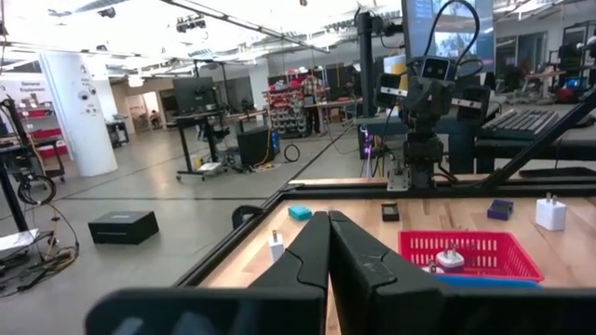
- the white column near (67, 73) span (feet): 6.1
- depth reading for the white column near (67, 73) (feet): 14.6
